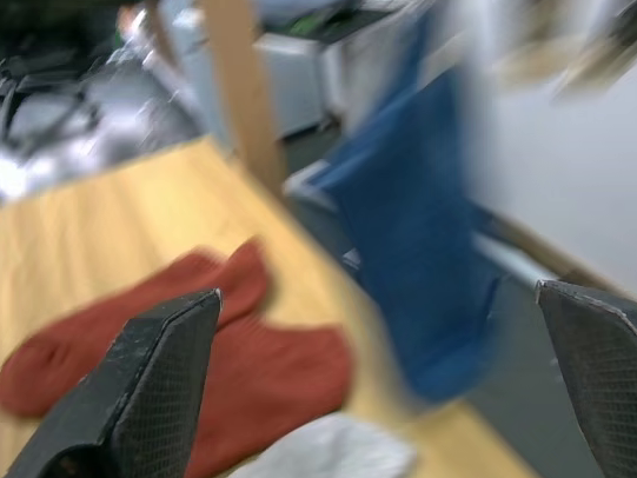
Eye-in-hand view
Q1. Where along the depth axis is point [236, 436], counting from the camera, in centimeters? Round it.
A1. 26 centimeters

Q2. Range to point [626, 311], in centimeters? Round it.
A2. 7 centimeters

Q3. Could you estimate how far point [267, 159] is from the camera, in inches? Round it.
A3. 19 inches

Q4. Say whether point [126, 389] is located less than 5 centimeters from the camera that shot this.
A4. No

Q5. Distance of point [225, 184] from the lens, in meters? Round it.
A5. 0.49 meters

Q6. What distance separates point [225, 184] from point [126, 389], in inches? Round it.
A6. 17 inches

